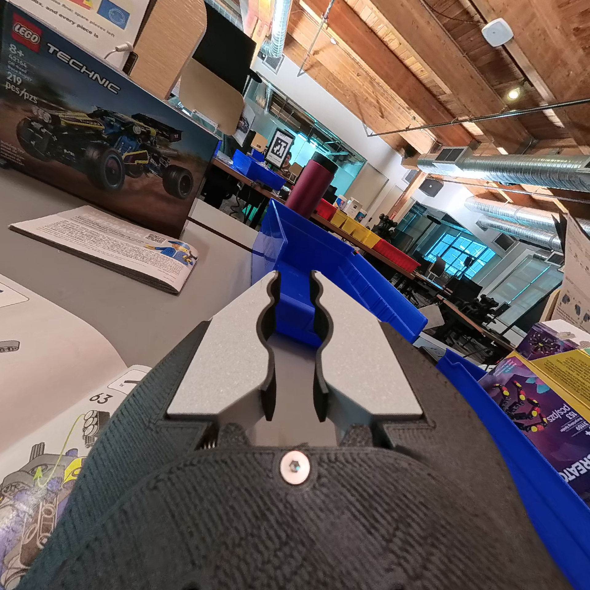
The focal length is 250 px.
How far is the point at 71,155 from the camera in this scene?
272 millimetres

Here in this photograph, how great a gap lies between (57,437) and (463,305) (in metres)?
3.392

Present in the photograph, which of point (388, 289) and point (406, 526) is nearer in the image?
point (406, 526)

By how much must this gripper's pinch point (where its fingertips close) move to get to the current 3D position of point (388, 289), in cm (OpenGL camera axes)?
(14.9, -0.5, -24.1)

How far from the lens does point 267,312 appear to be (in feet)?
0.328

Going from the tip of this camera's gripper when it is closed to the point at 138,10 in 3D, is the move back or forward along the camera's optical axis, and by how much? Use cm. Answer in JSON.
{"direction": "forward", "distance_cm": 17.6}

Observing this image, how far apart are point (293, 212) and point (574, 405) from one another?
18.34 inches

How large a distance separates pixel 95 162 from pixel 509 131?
5.699 m

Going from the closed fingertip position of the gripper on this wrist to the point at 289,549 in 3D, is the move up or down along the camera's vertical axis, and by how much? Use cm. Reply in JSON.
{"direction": "down", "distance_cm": 5.5}

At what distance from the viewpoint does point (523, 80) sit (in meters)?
3.170

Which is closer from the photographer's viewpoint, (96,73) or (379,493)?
(379,493)

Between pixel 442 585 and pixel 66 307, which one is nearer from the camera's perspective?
pixel 442 585

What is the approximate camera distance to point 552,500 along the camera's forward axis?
21.1cm

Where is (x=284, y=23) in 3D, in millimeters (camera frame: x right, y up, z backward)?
(-166, 4258, -3882)

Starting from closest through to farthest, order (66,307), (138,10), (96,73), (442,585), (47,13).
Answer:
1. (442,585)
2. (66,307)
3. (96,73)
4. (47,13)
5. (138,10)

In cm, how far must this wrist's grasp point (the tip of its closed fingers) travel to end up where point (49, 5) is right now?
46.9

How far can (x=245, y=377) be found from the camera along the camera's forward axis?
2.84 inches

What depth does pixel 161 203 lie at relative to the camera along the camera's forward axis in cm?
31.3

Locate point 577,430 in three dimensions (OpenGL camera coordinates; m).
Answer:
(0.285, -0.136, -0.250)

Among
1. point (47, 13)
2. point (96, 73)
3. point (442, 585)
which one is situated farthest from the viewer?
point (47, 13)

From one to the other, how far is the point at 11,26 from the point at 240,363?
378 millimetres

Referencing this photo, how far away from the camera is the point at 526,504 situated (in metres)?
0.227

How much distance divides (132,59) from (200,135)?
0.575ft

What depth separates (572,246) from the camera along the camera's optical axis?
2.282 ft

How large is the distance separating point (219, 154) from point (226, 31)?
0.669 metres

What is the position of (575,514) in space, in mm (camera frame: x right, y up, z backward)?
(223, -175, -197)

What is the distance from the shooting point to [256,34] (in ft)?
15.742
